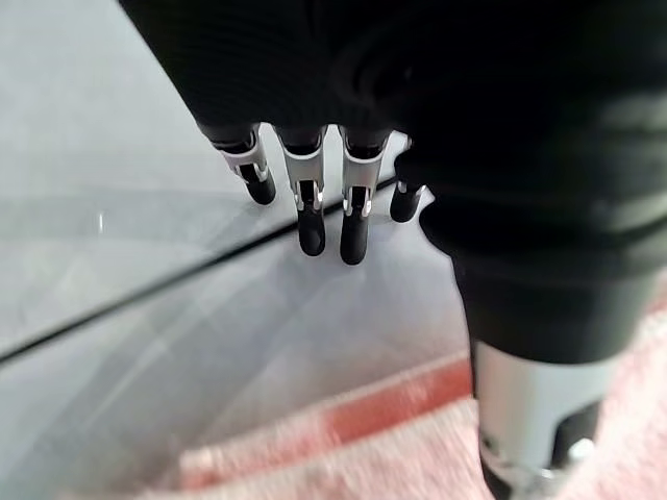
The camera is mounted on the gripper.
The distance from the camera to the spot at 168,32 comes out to 71 millimetres.
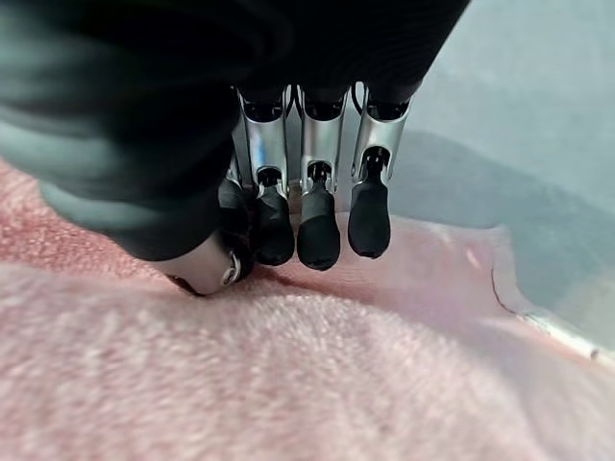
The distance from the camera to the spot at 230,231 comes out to 104 millimetres.
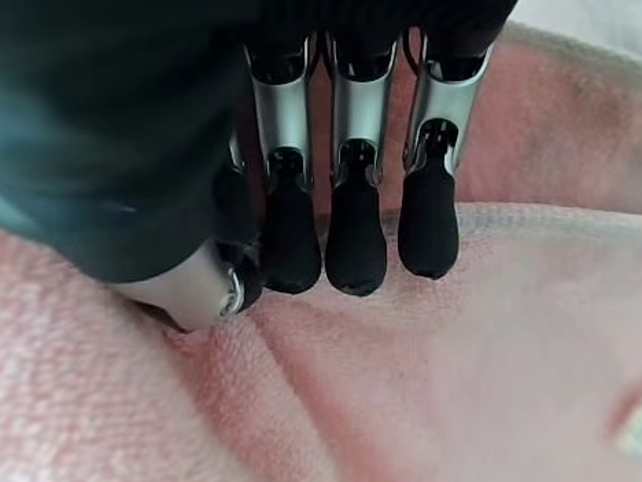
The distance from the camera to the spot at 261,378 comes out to 113 millimetres.
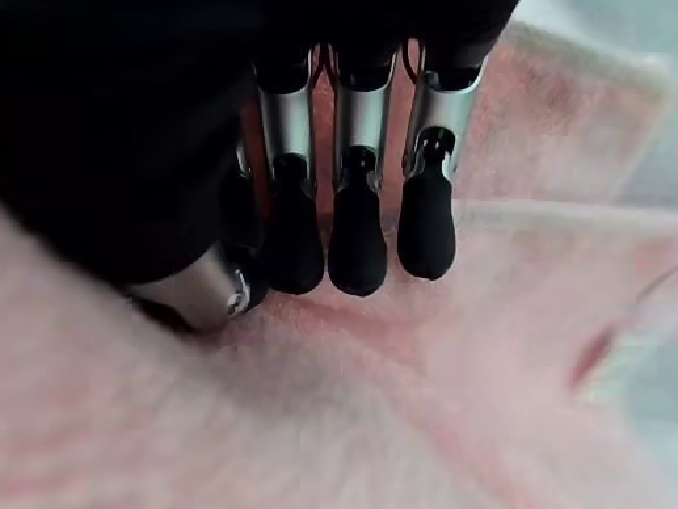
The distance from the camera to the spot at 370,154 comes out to 112 millimetres.
